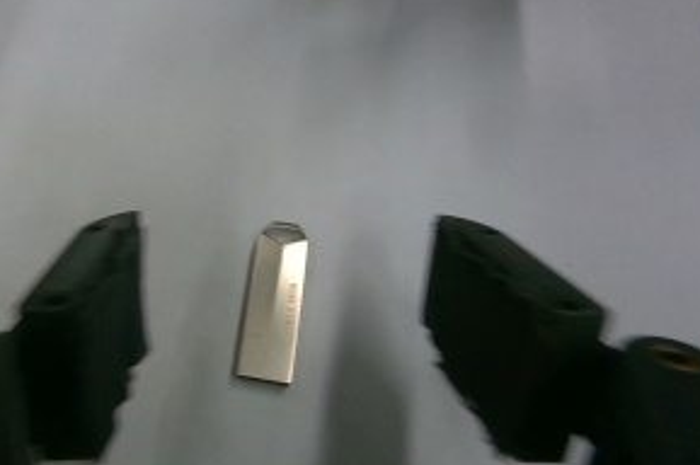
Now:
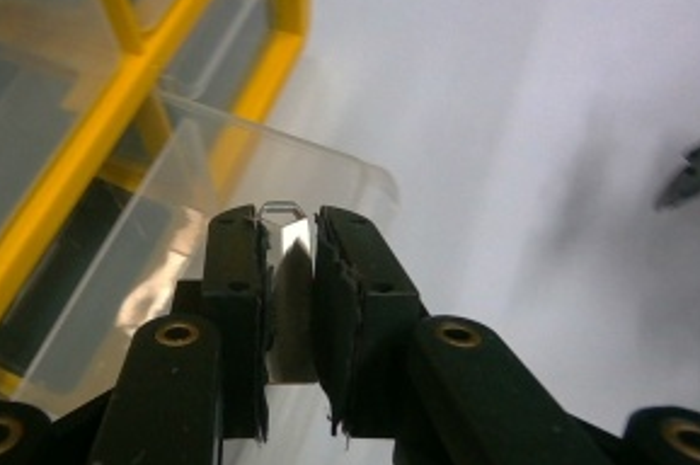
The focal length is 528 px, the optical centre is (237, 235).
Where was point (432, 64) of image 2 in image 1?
out of view
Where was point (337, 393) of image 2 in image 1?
on the gripper
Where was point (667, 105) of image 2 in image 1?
out of view
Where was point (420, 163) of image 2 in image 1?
out of view
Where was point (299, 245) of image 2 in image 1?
moved
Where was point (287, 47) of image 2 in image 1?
out of view
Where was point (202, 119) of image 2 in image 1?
out of view
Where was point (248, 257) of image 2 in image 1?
on the gripper
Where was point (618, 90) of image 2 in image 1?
out of view
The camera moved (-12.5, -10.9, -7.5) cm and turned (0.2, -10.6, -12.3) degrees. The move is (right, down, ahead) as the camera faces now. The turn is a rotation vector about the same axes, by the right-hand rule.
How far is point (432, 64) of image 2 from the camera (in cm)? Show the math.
Match in image 1: out of view, so can't triangulate
Depth by eye ≈ 31.1 cm
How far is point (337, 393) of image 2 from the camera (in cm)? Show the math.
Match in image 1: it moves with the camera, so can't triangulate
Depth by eye ≈ 8.2 cm
